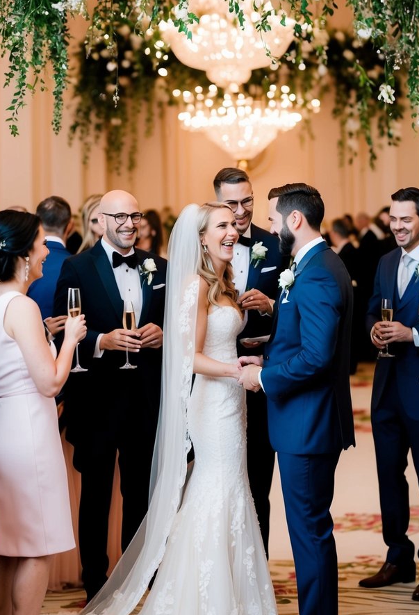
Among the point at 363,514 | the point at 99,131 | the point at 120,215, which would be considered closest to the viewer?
the point at 120,215

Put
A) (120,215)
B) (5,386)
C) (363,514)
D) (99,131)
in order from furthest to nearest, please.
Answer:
(99,131) → (363,514) → (120,215) → (5,386)

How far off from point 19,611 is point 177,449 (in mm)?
874

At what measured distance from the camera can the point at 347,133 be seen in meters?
13.8

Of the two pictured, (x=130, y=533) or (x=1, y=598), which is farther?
(x=130, y=533)

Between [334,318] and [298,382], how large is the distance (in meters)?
0.28

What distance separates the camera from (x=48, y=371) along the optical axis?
3504mm

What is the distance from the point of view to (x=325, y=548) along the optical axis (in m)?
3.82

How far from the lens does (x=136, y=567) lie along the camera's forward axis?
3.98 m

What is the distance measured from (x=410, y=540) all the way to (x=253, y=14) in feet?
24.6

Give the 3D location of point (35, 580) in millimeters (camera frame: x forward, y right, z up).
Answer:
(3675, -654, -1023)

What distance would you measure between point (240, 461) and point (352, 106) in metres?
10.2

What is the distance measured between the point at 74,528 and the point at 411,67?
302cm

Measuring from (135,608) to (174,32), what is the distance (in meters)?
7.90

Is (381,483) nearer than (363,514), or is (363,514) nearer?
(381,483)

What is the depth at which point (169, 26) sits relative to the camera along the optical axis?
1169cm

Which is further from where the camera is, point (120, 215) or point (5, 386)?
point (120, 215)

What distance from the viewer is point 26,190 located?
1105 cm

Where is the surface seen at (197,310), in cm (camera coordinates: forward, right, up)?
(399, -5, -1)

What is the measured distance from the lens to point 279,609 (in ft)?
15.4

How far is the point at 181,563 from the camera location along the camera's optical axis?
12.7 ft

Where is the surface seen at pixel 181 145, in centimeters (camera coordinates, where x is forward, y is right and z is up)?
(1425, -41, 240)

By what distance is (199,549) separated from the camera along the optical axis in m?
3.88
